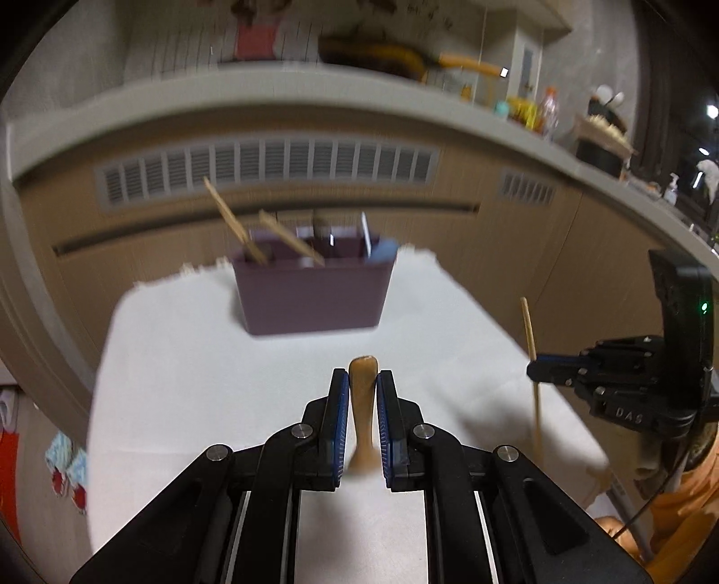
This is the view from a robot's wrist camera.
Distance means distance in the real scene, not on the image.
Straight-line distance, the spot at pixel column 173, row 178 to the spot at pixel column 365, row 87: 30.9 cm.
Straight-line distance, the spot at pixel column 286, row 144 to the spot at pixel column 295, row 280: 22.0 cm.
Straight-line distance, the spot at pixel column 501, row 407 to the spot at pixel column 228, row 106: 53.4 cm.
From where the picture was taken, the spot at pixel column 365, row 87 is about 31.2 cm away.
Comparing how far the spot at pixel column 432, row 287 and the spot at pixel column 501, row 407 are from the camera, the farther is the spot at pixel column 432, row 287.
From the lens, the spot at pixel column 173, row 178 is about 30.5 cm away.
